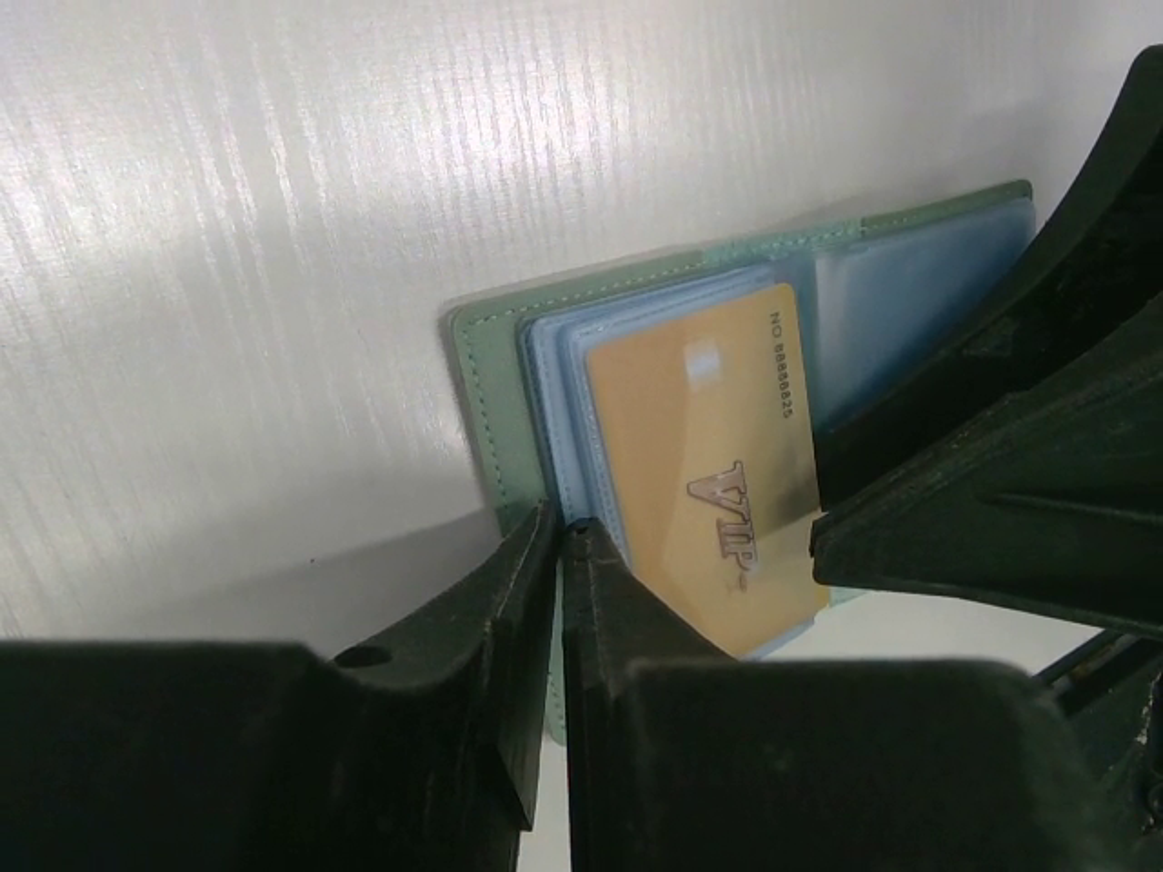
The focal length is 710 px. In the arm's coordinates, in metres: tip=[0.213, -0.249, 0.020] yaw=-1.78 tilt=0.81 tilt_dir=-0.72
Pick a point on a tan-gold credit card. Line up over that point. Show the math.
Tan-gold credit card: pixel (700, 395)
Where the gripper would land: (555, 534)
Error right in the image ≈ 0.032 m
Error up in the image ≈ 0.028 m
Image right, in the arm's axes = (cos(yaw), sin(yaw)) = (cos(-1.78), sin(-1.78)) = (-0.208, -0.978)
Image up, in the arm's axes = (-sin(yaw), cos(yaw)) = (0.978, -0.208)
Move = error right * image right + error up * image up = 0.032 * (-0.208, -0.978) + 0.028 * (0.978, -0.208) = (0.021, -0.037) m
Goal = tip + move = (0.213, -0.249) + (0.021, -0.037) = (0.234, -0.286) m
Length of the move = sqrt(0.021^2 + (-0.037)^2) = 0.043 m
Already lined up (within 0.02 m)? 0.043 >= 0.02, so no
